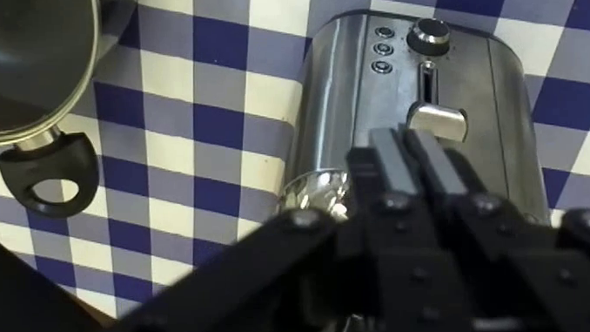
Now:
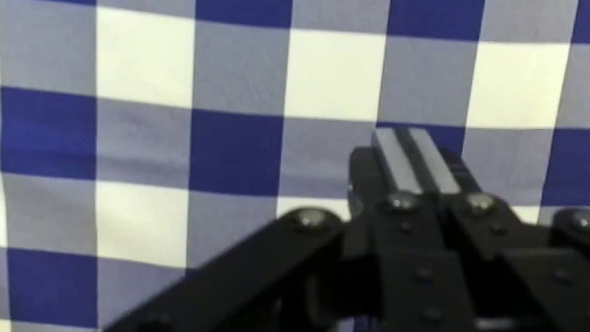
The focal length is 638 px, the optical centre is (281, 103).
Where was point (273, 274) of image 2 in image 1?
on the gripper
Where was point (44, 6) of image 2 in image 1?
out of view
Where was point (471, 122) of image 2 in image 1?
out of view
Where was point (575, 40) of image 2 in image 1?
out of view
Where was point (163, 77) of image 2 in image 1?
out of view
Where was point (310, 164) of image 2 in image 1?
out of view
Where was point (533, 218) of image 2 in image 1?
out of view
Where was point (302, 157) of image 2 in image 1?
out of view
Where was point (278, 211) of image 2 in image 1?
out of view
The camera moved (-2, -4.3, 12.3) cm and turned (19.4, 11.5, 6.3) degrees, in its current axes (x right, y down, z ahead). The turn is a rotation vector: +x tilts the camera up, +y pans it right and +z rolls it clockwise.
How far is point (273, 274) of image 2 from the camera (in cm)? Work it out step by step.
In image 1: it moves with the camera, so can't triangulate
Depth by eye ~ 10.4 cm
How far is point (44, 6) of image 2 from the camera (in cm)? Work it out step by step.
In image 1: out of view, so can't triangulate
Depth by eye ~ 28.8 cm
